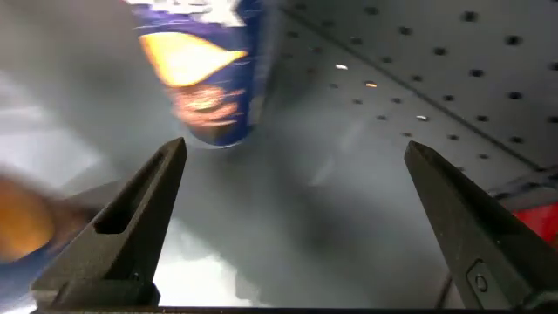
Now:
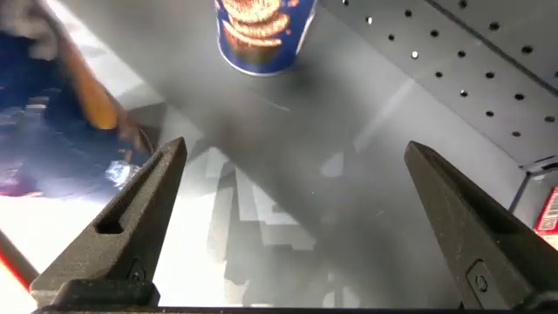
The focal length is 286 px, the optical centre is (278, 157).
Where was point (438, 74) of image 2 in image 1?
[380, 118]
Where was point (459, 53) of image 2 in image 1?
[395, 100]
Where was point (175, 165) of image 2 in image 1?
on the gripper
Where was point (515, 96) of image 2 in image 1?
[450, 137]
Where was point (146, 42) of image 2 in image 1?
[101, 113]
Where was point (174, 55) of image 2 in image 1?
[129, 124]
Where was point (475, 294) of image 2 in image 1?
on the gripper
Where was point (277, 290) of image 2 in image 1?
out of view
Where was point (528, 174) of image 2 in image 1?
hidden
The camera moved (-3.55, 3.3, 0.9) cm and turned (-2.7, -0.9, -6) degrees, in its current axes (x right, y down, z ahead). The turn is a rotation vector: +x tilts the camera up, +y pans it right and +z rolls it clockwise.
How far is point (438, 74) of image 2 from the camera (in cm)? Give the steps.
In image 1: (380, 118)
Lens distortion: small
Without the rotation = (380, 118) rotated by (2.7, 0.9, 6) degrees = (390, 115)
Shift in x = 390 - 438 = -48 px
Pixels from centre = 390 - 278 = 112 px
Depth = (focal length · move right - pixels from centre · move ahead) / shift = (286 · (-3.55) - 112 · 0.9) / (-48) = (-1015.3 - 100.8) / (-48) = -1116.1 / (-48) = 23.3 cm
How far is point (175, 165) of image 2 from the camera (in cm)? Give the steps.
In image 1: it moves with the camera, so can't triangulate
Depth by eye ≈ 11.0 cm
